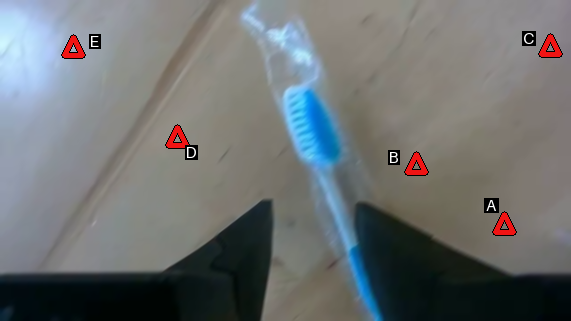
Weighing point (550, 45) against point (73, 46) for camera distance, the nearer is point (550, 45).
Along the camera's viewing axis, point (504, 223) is 113 mm out.
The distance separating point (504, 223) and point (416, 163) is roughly 42 mm.
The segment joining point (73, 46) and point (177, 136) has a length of 65 mm.
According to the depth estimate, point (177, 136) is 131 mm from the camera.
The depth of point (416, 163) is 116 mm.
